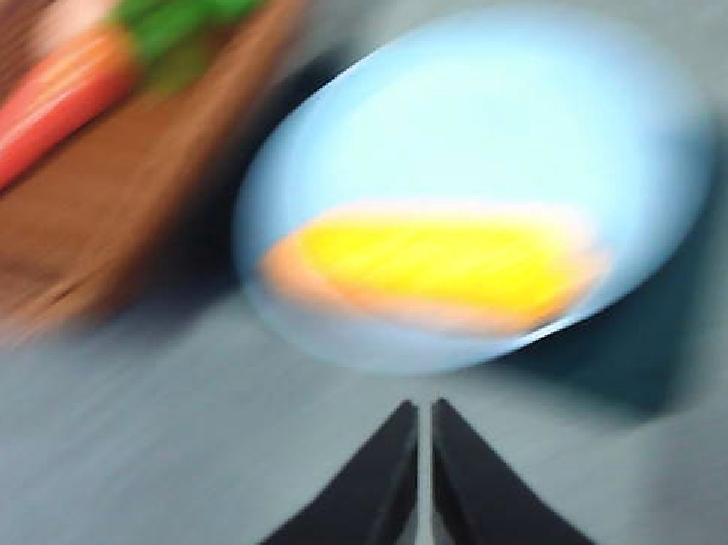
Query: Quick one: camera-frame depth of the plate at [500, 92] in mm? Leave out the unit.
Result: 373
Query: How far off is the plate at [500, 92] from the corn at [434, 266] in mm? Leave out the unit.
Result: 140
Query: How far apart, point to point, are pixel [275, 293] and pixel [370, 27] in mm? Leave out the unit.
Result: 203
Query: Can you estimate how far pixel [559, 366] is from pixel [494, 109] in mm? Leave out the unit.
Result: 154
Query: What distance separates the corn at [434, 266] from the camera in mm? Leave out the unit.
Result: 284
